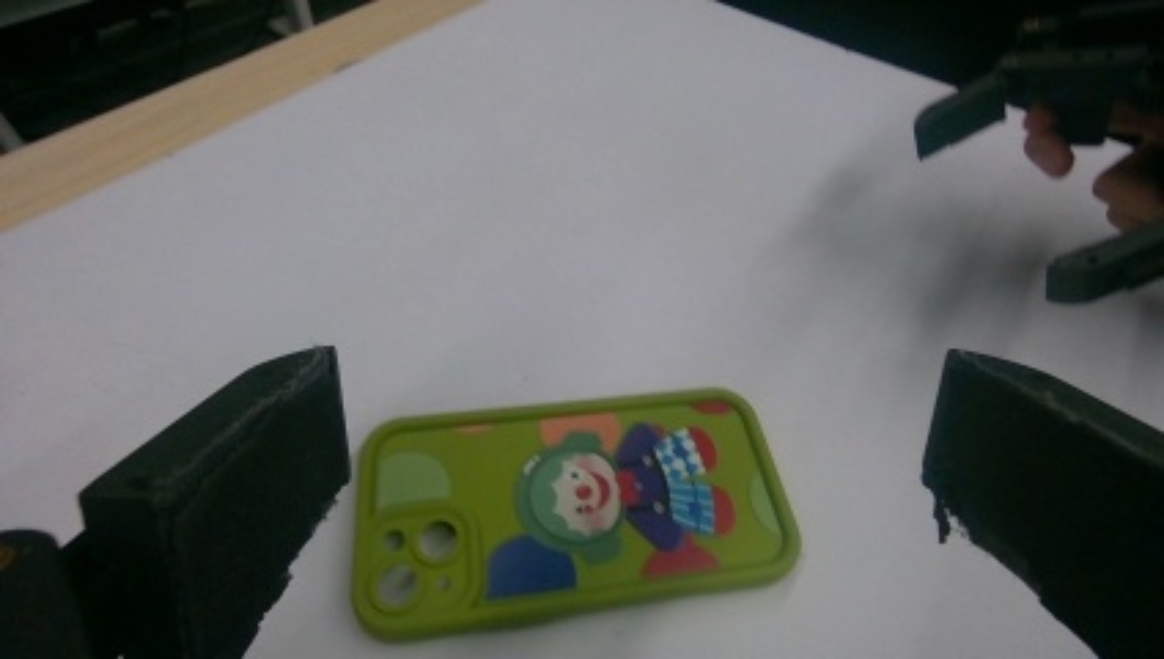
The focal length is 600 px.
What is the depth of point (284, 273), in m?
0.277
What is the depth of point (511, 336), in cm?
26.4
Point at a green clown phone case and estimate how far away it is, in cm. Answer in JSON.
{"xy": [547, 512], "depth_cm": 20.4}
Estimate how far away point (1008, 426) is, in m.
0.073
